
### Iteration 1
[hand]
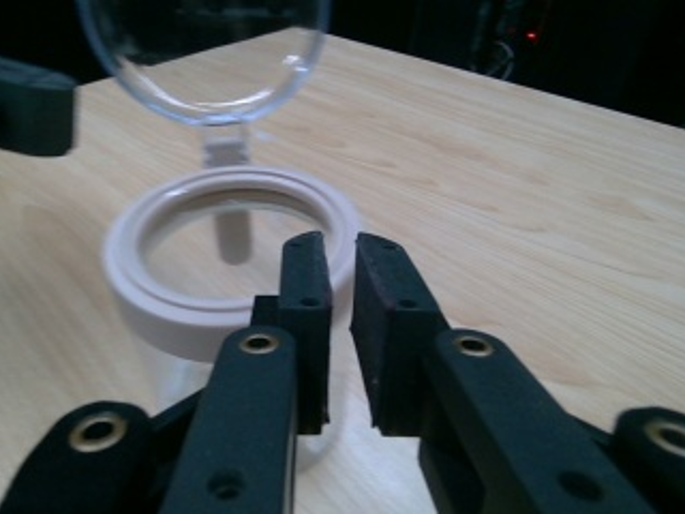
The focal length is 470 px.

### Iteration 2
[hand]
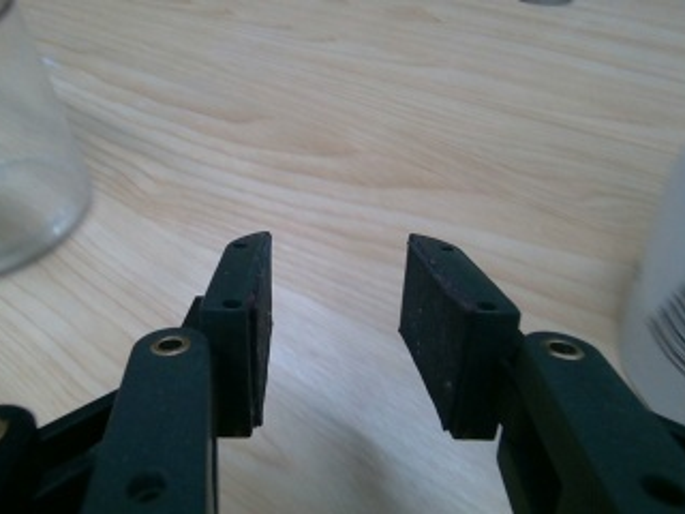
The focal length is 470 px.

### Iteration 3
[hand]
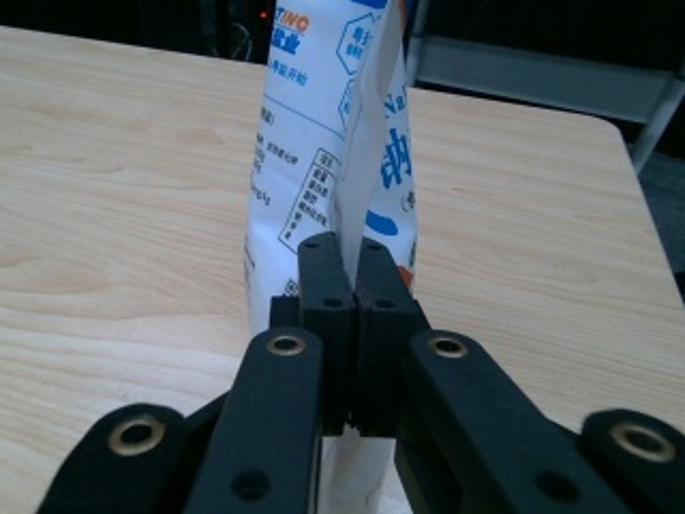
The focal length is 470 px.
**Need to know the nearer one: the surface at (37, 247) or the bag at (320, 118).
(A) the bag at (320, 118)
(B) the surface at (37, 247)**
A

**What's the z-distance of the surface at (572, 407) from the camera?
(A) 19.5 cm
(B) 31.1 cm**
A

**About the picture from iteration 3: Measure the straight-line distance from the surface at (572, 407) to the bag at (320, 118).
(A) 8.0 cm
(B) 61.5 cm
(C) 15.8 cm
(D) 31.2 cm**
C

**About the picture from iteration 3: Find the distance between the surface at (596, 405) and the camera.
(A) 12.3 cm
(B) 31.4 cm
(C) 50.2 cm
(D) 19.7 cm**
D

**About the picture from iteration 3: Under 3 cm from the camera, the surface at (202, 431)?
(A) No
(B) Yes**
A

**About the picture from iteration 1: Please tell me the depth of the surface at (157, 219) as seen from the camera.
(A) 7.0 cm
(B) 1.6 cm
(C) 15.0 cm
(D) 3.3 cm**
C

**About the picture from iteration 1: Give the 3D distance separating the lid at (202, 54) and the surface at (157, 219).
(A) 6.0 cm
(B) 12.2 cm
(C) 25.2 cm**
A

